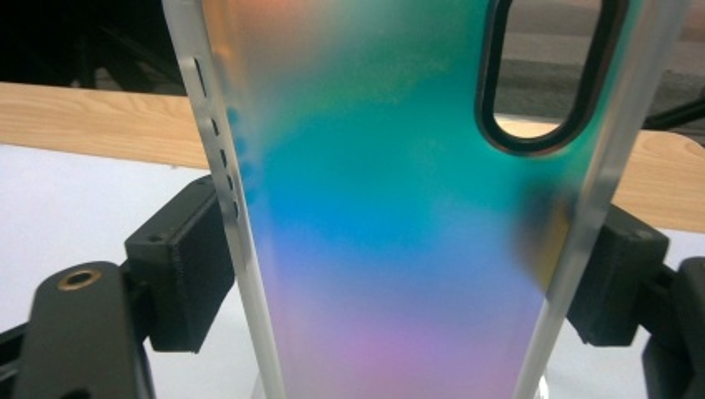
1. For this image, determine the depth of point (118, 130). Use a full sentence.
From where the picture was taken, point (118, 130) is about 368 millimeters away.
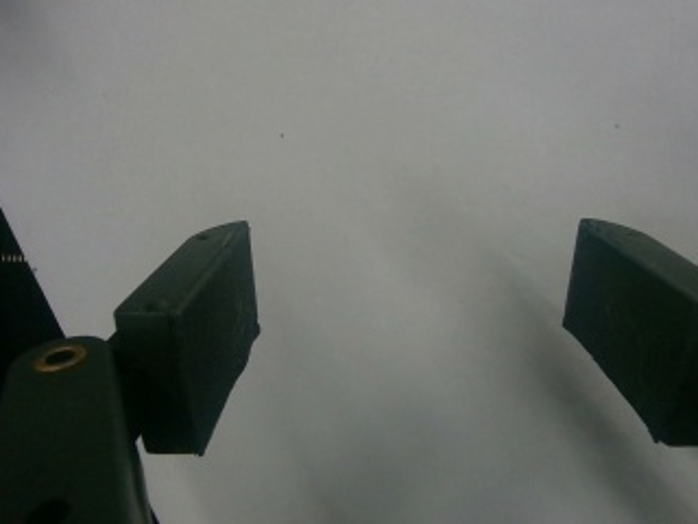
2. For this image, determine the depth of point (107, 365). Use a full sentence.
From where the picture was taken, point (107, 365) is about 70 millimeters away.
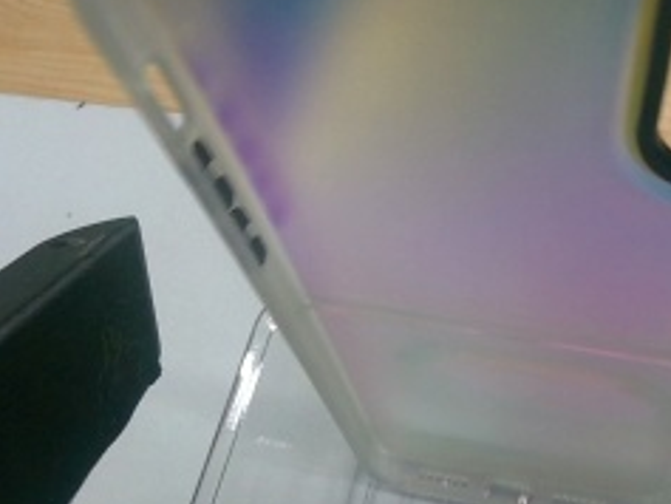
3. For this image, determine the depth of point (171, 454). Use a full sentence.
From where the picture was taken, point (171, 454) is about 191 millimeters away.
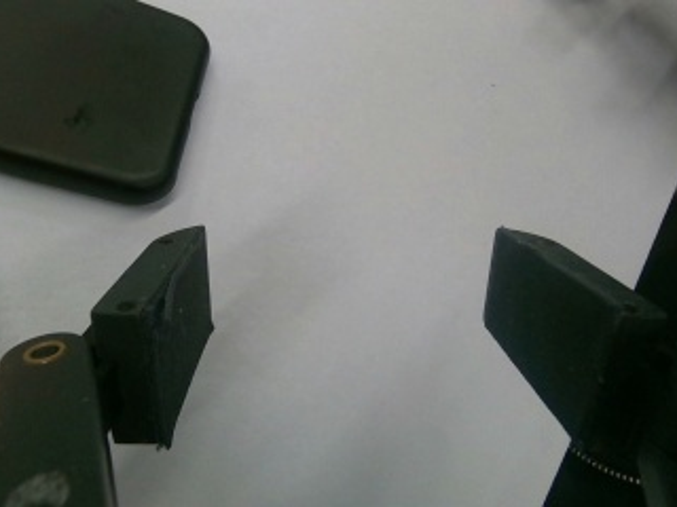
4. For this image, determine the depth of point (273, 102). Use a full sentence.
From where the picture was taken, point (273, 102) is about 178 millimeters away.
